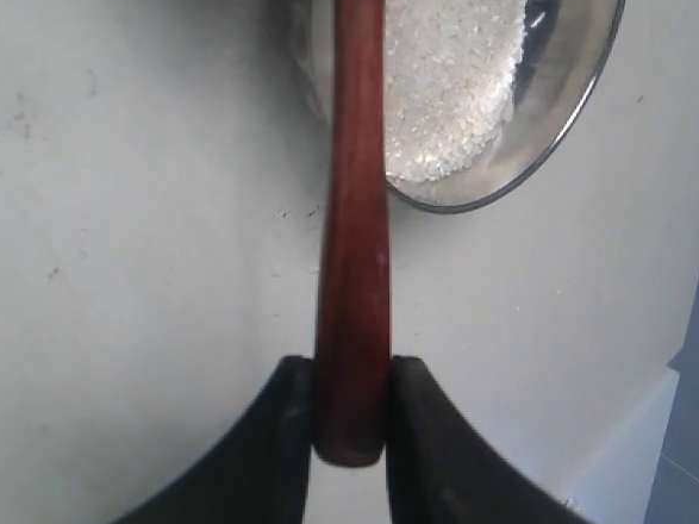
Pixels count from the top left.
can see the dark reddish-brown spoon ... yes
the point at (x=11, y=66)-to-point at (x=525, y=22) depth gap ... 0.07m
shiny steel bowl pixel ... (x=572, y=113)
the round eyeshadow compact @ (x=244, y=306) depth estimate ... can't see any round eyeshadow compact
